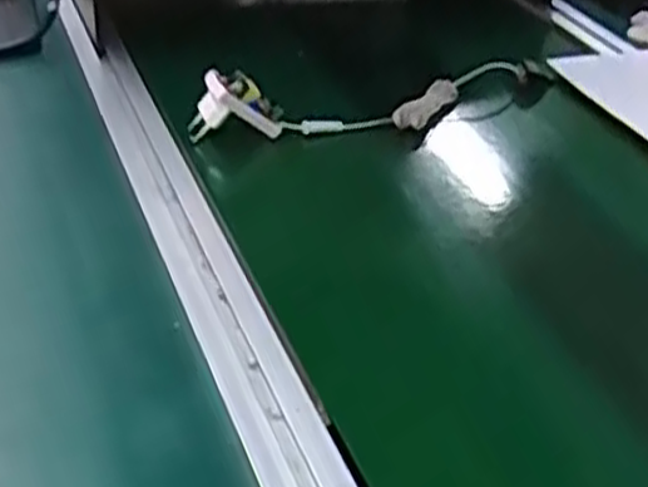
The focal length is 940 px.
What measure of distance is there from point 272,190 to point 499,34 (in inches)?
14.05

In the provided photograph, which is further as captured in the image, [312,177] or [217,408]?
[312,177]

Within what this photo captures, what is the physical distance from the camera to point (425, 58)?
0.966m

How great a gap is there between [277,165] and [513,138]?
211mm

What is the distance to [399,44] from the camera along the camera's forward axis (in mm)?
987

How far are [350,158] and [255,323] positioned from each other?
0.267m

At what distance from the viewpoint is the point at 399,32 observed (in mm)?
1012

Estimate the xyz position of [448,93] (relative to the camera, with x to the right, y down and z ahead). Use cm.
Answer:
(10.1, -12.2, 76.4)

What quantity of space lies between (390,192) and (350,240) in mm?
61

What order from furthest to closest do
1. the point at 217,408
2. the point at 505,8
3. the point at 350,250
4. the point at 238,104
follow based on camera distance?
the point at 505,8, the point at 350,250, the point at 238,104, the point at 217,408

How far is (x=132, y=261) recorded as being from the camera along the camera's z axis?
52.7 centimetres

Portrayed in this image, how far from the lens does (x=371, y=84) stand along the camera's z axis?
94.1cm

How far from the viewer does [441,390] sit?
0.728 meters

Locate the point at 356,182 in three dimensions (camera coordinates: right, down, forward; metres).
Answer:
(0.027, -0.050, 0.780)

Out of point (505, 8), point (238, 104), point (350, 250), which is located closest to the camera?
point (238, 104)

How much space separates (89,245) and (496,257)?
10.78 inches

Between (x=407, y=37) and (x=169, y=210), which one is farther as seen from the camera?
(x=407, y=37)

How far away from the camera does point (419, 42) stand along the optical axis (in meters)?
0.970

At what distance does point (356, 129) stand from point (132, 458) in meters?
0.368

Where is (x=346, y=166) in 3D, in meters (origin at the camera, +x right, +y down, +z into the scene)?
(0.018, -0.062, 0.756)

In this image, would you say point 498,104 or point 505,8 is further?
point 505,8

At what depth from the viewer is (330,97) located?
2.951 ft

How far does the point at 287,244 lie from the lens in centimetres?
80.8
